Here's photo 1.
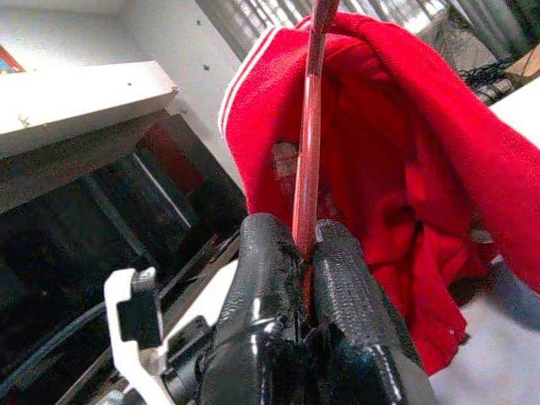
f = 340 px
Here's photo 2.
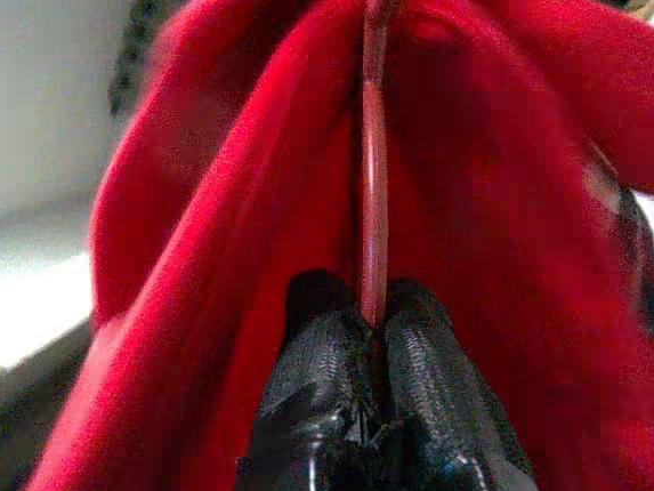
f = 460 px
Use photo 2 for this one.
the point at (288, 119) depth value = 84 millimeters
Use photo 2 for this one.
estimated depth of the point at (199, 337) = 74 millimeters
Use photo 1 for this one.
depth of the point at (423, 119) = 185 millimeters
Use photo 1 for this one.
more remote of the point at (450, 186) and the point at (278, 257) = the point at (450, 186)
